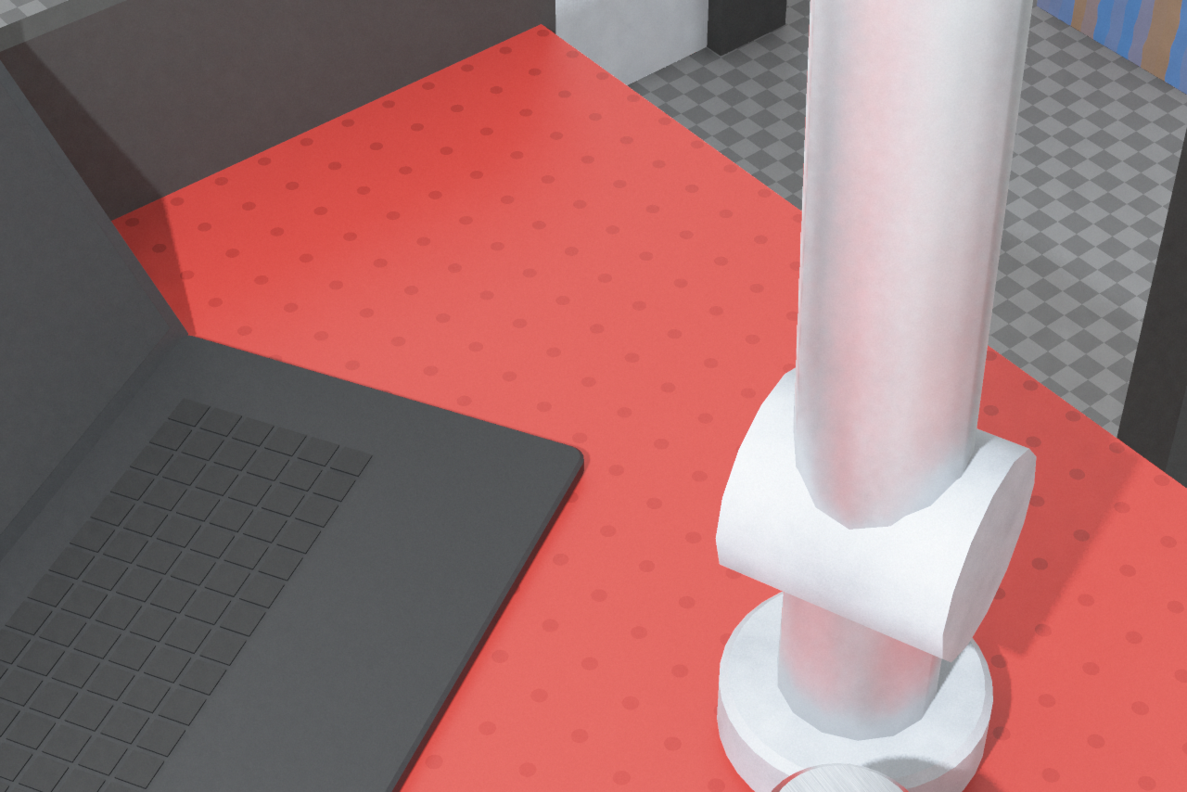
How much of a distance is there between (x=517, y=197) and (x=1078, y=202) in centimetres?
161.6

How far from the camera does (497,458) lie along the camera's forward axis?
1133 millimetres

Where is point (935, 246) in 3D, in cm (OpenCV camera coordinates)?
(11.8, -5.2, 76.5)

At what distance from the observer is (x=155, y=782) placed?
38.89 inches

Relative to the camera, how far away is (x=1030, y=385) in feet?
3.90

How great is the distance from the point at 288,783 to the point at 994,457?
34.7cm

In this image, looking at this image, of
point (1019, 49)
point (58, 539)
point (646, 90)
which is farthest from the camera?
point (646, 90)

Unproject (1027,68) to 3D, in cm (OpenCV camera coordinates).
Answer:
(58.6, -44.2, 298.7)

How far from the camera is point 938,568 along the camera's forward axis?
2.848 feet

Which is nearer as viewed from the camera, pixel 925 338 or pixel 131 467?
pixel 925 338

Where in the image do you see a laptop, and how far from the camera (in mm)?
(223,531), 1097 mm

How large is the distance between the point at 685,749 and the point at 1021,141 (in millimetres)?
1987

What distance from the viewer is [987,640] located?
1.06m

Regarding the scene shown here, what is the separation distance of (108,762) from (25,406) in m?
0.21

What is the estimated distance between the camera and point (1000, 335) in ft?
8.53

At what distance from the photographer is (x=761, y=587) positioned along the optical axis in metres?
1.08

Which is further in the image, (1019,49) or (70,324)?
(70,324)

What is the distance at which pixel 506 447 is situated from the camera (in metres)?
1.14
